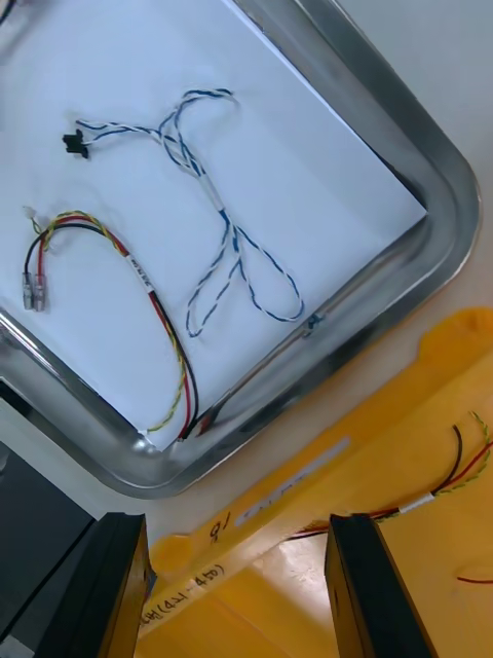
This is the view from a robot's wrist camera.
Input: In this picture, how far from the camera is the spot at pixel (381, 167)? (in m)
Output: around 0.196 m
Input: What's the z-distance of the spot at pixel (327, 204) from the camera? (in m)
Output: around 0.206 m
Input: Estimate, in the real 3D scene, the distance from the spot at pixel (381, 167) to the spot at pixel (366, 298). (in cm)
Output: around 6.4 cm
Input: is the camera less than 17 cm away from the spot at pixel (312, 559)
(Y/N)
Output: N
